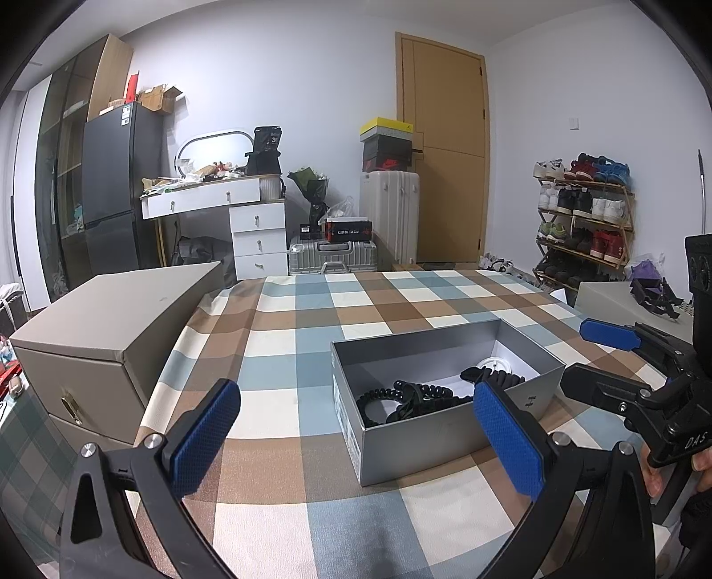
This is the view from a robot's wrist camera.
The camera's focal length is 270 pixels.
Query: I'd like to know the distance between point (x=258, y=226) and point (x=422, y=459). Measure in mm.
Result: 1593 mm
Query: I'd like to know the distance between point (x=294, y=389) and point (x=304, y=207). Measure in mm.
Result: 1876 mm
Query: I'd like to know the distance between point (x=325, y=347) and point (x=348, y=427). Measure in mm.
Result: 160 mm
